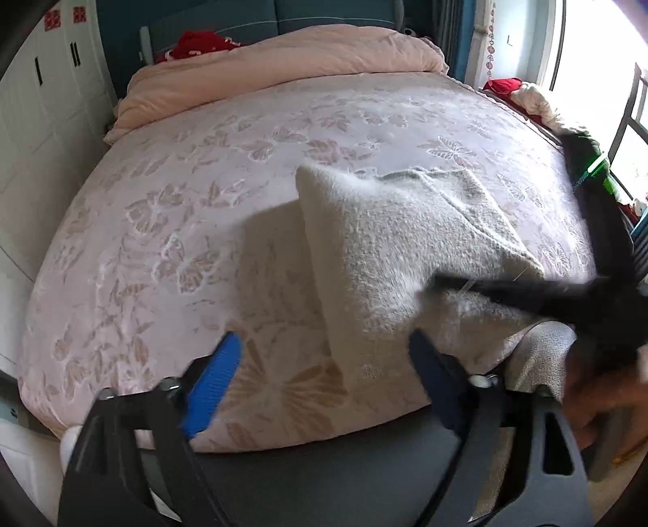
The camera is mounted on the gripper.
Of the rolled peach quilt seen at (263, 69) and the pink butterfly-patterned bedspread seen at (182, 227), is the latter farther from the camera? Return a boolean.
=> False
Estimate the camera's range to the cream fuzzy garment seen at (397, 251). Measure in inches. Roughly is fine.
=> 8 in.
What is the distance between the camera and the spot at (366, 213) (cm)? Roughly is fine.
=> 23 cm.
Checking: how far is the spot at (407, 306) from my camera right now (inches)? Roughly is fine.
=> 7 in.
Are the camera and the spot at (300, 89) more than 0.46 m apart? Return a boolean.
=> True
